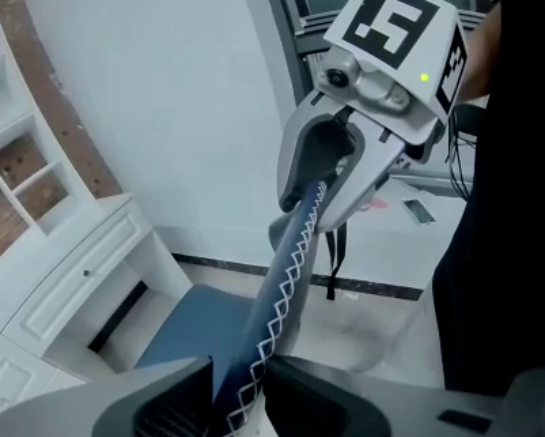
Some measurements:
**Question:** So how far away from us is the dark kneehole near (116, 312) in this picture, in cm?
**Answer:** Roughly 102.5 centimeters.

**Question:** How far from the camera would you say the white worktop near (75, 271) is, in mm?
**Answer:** Roughly 433 millimeters.

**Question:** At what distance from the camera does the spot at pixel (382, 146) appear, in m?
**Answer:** Roughly 0.142 meters.

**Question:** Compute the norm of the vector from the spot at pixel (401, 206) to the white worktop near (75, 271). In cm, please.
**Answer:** Roughly 121.8 centimeters.

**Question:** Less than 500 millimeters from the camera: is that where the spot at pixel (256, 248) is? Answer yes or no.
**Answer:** No.

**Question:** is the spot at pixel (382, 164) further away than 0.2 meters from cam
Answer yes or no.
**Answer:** No.

